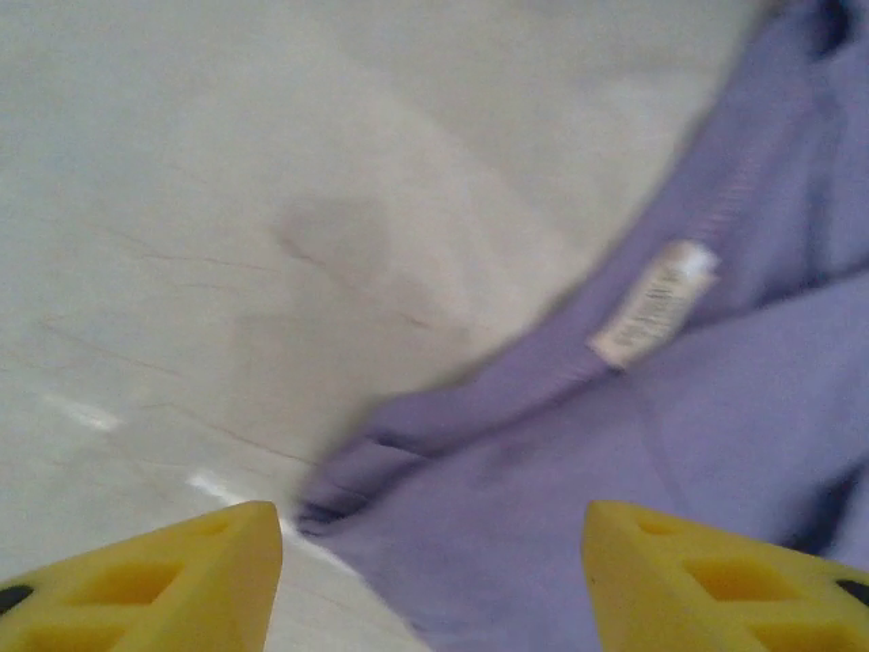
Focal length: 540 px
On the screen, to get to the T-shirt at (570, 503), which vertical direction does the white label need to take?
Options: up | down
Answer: down
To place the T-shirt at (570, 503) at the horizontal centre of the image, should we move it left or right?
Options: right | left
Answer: left
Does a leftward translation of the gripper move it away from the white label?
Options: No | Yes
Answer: Yes
